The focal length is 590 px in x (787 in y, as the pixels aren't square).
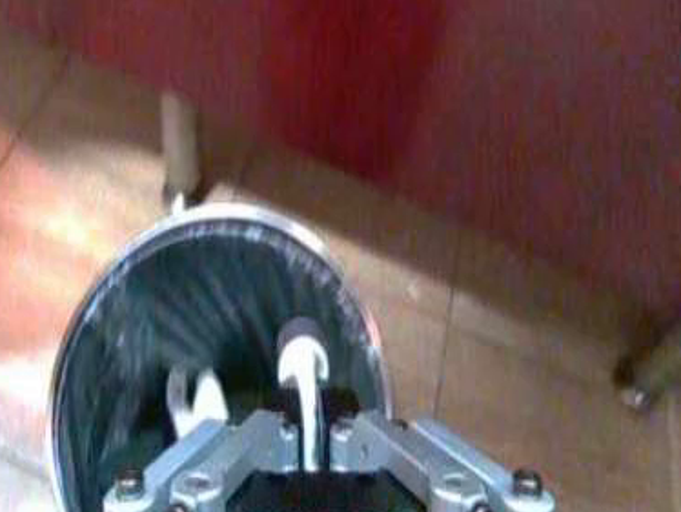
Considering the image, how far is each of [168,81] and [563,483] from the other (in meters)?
0.556

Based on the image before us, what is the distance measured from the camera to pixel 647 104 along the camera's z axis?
464mm

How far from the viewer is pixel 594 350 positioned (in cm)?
80.2

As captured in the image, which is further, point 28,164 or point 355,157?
point 28,164

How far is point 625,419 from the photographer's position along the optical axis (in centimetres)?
76.9

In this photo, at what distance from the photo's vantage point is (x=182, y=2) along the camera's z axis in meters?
0.514

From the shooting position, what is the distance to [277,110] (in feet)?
1.831

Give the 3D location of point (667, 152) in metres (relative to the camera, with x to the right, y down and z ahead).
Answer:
(0.250, -0.061, 0.483)

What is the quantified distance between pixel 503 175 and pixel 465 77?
3.28 inches

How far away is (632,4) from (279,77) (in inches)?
11.02

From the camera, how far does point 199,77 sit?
56.1 centimetres

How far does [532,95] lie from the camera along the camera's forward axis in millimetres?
482

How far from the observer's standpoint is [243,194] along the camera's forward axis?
2.640 feet

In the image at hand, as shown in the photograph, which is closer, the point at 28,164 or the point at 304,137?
the point at 304,137

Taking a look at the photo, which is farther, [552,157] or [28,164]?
[28,164]

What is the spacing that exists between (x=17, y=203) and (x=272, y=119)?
38.9 cm

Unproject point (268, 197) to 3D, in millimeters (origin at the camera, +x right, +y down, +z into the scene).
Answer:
(-101, -61, 812)

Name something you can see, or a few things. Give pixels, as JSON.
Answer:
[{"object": "bin", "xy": [144, 312]}, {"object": "white stick", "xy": [299, 367]}]
